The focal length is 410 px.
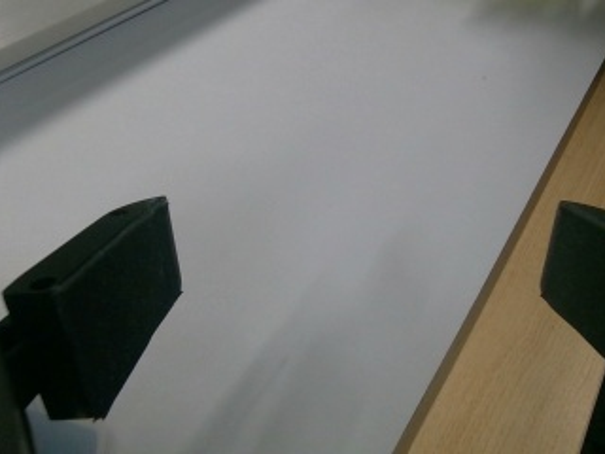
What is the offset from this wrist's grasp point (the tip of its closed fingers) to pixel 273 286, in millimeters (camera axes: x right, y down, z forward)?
(-29, 16, 46)

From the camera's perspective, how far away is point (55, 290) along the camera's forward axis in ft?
0.210

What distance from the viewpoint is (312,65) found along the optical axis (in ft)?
0.763

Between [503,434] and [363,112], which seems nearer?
[503,434]

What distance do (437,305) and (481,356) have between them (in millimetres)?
24

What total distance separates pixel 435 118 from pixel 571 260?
14.4 cm

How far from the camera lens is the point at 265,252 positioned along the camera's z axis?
6.51 inches

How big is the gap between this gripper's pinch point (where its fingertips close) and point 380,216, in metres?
0.067

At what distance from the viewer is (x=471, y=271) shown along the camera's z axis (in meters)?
0.161

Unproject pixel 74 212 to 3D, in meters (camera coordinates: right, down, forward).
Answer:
(-0.094, -0.006, 0.176)

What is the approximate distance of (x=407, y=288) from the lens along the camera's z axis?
157mm

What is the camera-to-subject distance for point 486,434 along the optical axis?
130 millimetres

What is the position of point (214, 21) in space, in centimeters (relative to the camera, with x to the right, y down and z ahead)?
(-5.4, -12.7, 25.6)

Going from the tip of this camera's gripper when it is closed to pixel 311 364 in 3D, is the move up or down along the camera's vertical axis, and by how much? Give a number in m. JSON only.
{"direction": "down", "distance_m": 0.041}

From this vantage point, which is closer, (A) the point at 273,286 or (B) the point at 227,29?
(A) the point at 273,286

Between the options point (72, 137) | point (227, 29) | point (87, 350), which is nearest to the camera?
point (87, 350)

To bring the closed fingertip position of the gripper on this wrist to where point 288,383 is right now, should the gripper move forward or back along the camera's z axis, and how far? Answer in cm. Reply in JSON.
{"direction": "forward", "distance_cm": 2.5}

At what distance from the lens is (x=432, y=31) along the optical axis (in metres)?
0.253

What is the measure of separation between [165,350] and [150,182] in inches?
3.06

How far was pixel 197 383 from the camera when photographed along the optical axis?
13.7cm

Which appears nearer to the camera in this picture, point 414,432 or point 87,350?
point 87,350

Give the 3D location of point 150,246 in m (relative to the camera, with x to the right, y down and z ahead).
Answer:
(-0.032, 0.004, 0.089)

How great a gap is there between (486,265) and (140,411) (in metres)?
0.137

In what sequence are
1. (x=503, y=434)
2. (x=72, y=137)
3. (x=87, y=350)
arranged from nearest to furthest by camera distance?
(x=87, y=350), (x=503, y=434), (x=72, y=137)

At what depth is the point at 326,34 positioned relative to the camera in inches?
9.79

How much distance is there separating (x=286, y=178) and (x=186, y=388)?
0.313 feet
